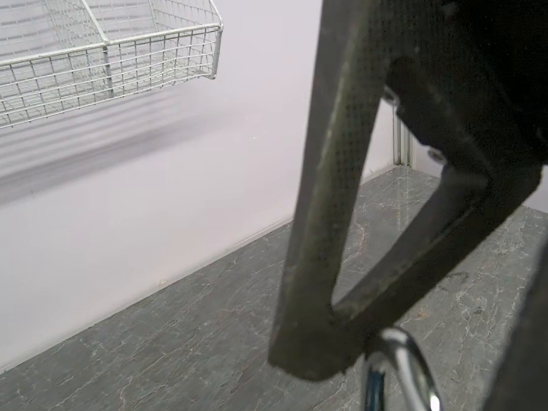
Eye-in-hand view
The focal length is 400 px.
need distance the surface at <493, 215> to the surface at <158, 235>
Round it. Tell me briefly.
Looks like 58 centimeters.
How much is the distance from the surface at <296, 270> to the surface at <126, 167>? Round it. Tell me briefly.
56 centimeters or so.
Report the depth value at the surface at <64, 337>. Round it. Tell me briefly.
56 centimeters from the camera.
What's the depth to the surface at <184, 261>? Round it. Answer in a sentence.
Its depth is about 65 centimeters.
